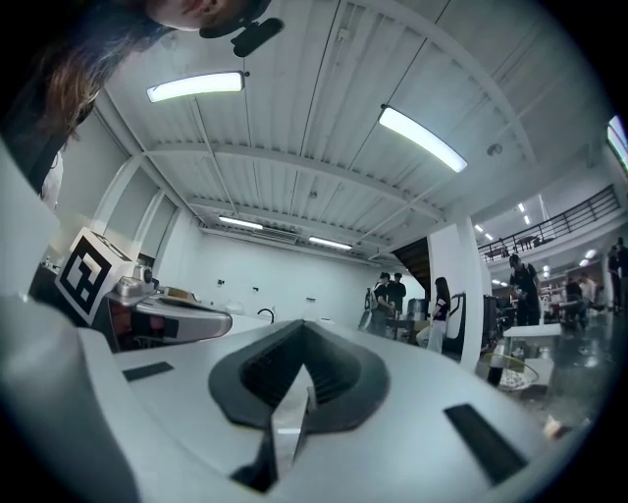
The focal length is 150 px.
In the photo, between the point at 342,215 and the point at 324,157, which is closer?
the point at 324,157

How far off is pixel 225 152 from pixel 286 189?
3.934 feet

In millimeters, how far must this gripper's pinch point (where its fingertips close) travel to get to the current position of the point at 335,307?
4902

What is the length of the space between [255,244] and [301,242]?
1484 mm

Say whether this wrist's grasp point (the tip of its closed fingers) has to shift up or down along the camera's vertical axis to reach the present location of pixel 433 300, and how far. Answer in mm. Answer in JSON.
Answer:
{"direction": "down", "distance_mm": 896}

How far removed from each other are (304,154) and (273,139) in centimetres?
46.0

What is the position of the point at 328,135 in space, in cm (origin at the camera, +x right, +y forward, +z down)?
(24.3, 148.9, -136.5)

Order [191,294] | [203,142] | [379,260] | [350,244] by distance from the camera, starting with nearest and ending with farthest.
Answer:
[203,142]
[191,294]
[350,244]
[379,260]

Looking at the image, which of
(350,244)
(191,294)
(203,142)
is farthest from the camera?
(350,244)

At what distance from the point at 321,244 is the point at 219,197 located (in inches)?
124.53

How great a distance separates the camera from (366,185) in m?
1.928

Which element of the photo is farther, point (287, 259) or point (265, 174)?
point (287, 259)

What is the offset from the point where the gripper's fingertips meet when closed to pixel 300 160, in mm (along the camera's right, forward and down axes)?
(-87, 1718, -1266)

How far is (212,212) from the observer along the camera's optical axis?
12.100 feet

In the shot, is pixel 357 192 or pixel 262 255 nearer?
pixel 357 192

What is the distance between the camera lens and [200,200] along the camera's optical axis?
307.8 centimetres

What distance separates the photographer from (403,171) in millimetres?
1727

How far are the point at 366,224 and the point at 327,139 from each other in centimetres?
216.8

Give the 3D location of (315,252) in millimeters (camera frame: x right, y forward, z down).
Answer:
(241, 4625, 81)

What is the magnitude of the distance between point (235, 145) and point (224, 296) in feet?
13.157

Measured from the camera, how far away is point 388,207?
2.556 meters

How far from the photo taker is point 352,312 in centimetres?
463.5

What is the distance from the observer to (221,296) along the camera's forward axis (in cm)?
404.6

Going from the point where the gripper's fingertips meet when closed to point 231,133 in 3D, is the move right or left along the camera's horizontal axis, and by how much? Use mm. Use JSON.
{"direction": "left", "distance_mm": 1010}

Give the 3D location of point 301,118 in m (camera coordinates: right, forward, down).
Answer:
(-0.066, 1.330, -1.471)

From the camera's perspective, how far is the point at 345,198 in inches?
101.66

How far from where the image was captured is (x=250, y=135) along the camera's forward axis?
1.577 meters
